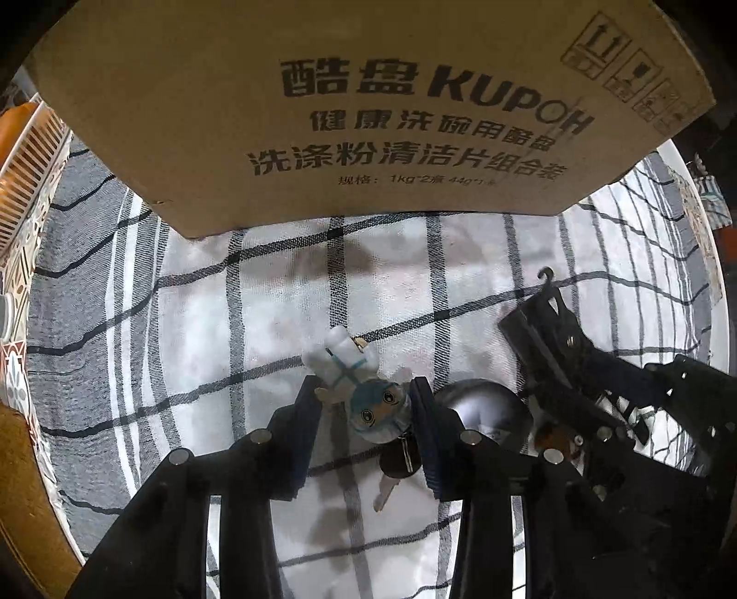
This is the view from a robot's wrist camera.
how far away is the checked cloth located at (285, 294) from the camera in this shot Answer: 0.132 m, roughly.
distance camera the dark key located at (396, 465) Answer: The camera is 0.106 m from the dark key located at (396, 465).
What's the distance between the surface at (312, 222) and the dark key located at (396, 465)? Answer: Straight line: 0.121 m.
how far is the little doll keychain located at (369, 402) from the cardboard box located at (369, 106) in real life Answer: Just about 0.099 m.
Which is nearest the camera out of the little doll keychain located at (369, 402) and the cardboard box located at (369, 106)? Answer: The cardboard box, by the look of it.
